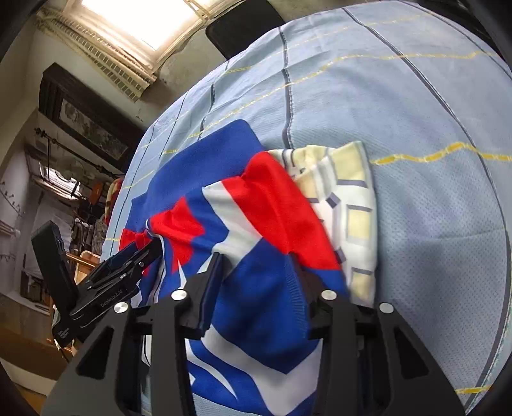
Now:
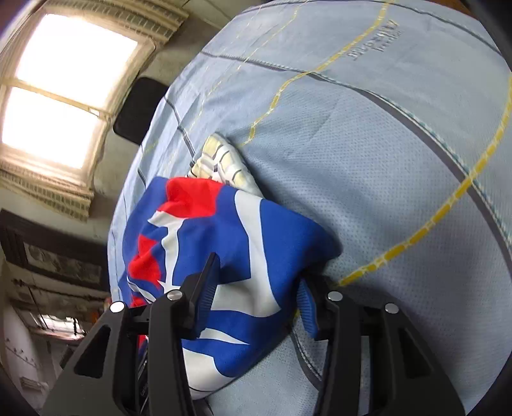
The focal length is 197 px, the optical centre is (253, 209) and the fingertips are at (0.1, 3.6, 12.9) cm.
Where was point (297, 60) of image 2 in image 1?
[467, 116]
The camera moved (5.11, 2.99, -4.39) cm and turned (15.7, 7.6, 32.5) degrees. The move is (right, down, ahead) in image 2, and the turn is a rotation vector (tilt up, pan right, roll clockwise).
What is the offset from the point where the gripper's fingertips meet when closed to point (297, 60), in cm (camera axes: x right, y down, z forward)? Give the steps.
Same point in image 1: (467, 116)
Lens distortion: too large to triangulate
Depth: about 15.5 cm
Right of the camera: about 4.5 cm
Down from the camera: about -15.3 cm
Offset = (right, down, depth) - fingertips = (4.5, -15.3, 15.5) - (0.1, 3.6, 12.9) = (4.4, -18.9, 2.6) cm
Between the fingers? no
